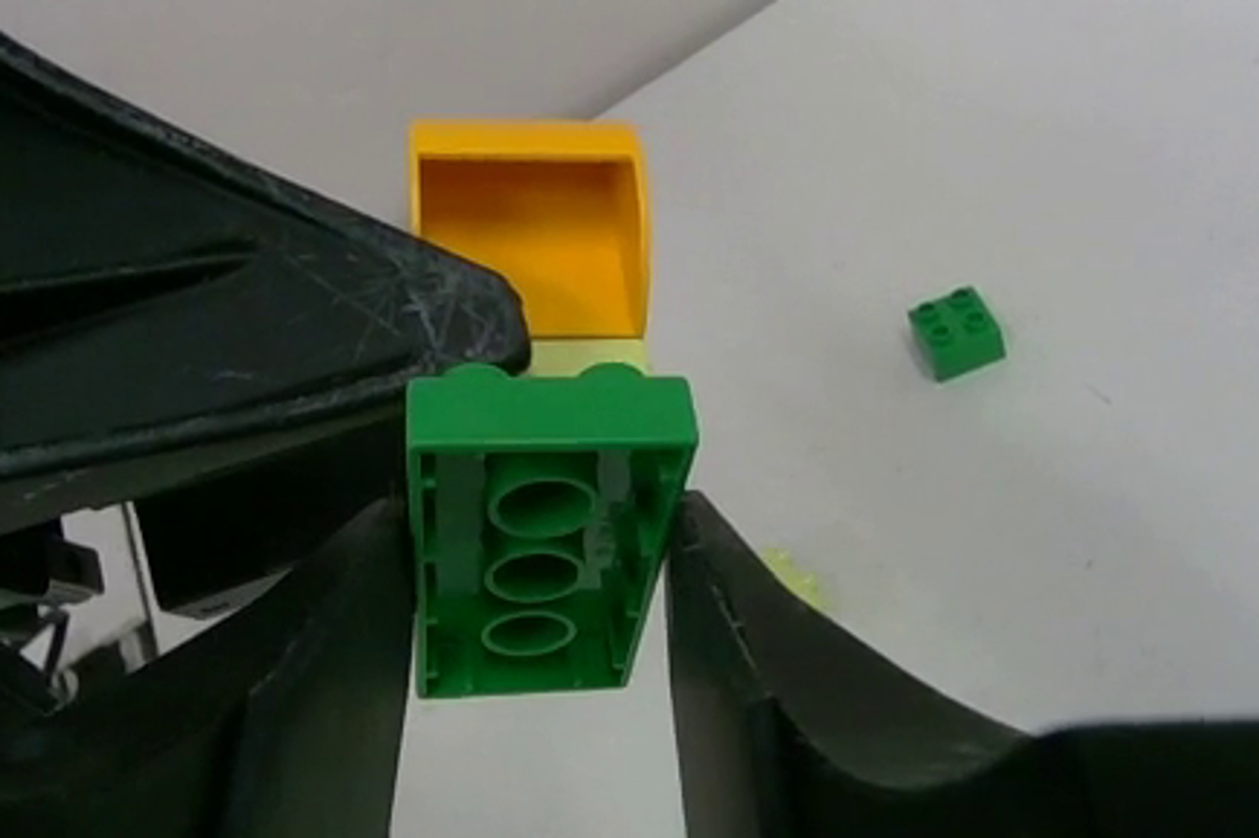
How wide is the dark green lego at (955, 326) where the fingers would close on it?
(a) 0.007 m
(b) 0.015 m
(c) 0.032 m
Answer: (c) 0.032 m
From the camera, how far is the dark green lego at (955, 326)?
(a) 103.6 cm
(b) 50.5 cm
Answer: (b) 50.5 cm
